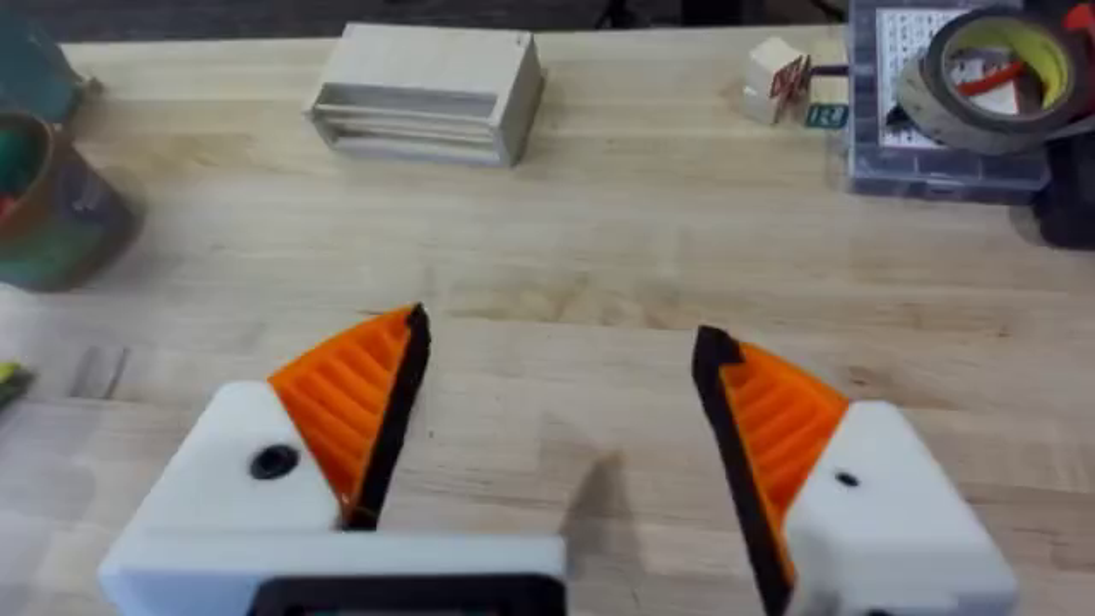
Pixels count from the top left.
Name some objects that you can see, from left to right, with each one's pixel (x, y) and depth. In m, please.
1. yellow green object: [14, 379], 0.525 m
2. white wooden box: [471, 96], 0.529 m
3. wooden letter block: [765, 110], 0.516 m
4. wooden letter block: [774, 69], 0.482 m
5. wooden letter block: [828, 93], 0.500 m
6. roll of tape: [926, 93], 0.441 m

